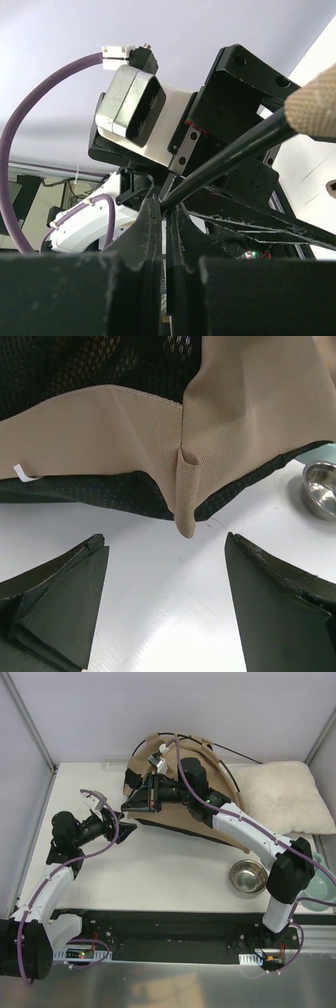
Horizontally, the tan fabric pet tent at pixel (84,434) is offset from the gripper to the left.
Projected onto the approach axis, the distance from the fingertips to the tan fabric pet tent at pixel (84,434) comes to 62mm.
